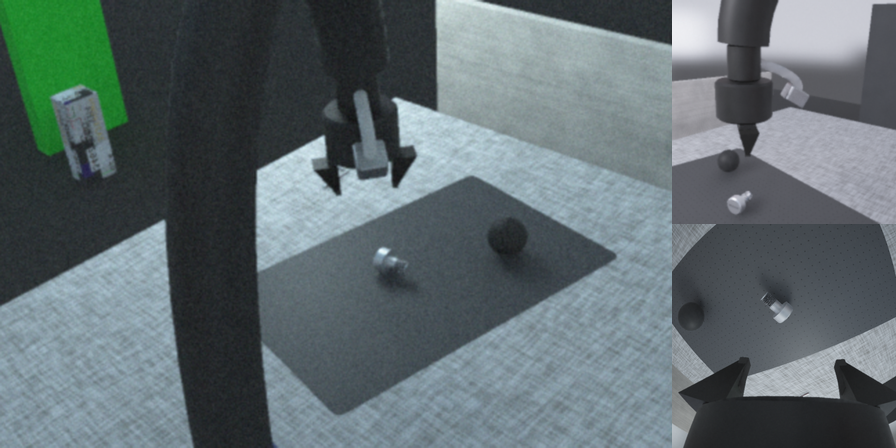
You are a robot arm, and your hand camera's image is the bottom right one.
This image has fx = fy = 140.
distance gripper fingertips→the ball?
approx. 18.0 cm
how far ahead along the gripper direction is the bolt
approx. 10.6 cm
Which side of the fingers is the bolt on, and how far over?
left: 2.1 cm
